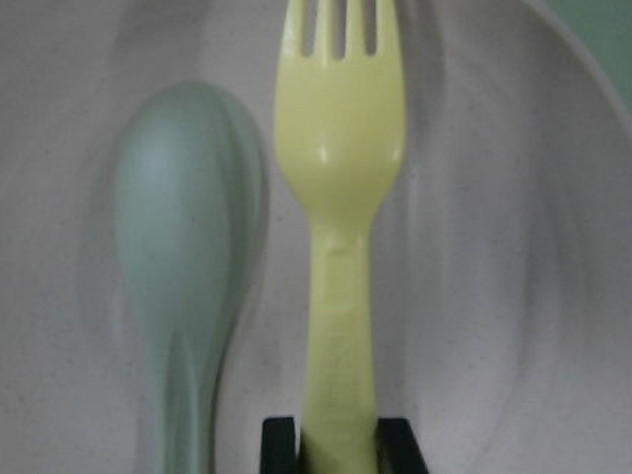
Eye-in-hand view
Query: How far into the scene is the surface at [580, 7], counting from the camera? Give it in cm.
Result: About 17.3 cm from the camera.
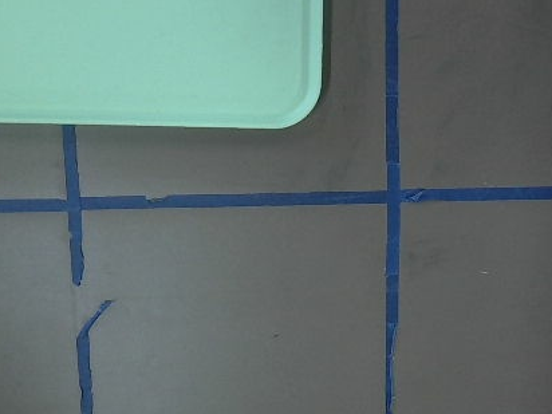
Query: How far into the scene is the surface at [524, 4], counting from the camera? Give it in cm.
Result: About 46.0 cm from the camera.
